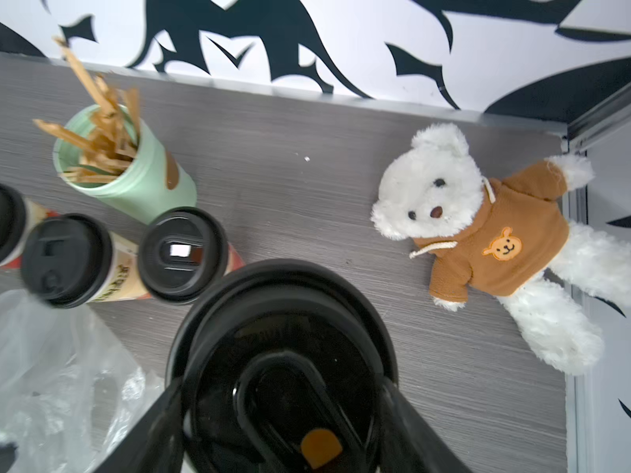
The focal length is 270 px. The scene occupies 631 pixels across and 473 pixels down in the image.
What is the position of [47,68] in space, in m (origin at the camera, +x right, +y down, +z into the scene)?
(-0.564, -0.331, 0.491)

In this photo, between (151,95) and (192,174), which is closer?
(192,174)

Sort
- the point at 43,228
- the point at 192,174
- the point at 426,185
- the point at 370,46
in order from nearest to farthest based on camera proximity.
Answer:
the point at 43,228, the point at 426,185, the point at 370,46, the point at 192,174

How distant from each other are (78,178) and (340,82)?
0.422m

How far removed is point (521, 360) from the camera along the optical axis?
0.393 m

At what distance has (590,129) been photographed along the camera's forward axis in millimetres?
484

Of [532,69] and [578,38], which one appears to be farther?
[532,69]

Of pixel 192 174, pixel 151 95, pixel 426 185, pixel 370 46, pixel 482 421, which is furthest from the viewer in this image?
pixel 151 95

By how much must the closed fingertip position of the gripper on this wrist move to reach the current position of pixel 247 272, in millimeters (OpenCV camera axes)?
(-14, -39, 0)

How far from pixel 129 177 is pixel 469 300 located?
1.542 ft

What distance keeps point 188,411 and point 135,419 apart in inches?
15.53

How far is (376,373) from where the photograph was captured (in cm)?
9.1

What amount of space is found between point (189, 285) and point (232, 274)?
6.00 inches

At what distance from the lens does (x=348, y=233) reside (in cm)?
43.0

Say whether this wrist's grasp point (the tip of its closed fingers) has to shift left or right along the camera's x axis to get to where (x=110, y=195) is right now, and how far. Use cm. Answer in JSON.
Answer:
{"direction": "left", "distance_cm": 22.5}

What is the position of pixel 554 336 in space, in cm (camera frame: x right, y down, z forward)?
(28.2, 11.2, 35.5)

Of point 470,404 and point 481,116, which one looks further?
point 481,116

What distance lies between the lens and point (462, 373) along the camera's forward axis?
0.385m

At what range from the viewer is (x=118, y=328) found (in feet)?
1.235

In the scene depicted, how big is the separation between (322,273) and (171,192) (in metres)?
0.333

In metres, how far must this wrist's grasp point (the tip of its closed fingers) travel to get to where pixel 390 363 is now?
0.039

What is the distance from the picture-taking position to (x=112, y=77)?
49.5 cm

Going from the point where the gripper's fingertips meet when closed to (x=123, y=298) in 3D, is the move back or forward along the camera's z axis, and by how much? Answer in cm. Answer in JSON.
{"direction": "forward", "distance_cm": 19.8}

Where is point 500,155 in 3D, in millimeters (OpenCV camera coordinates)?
(298, -124, 478)

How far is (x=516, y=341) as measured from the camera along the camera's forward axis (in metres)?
0.399

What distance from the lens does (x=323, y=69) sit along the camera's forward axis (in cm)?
46.4

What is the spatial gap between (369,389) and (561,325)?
14.96 inches
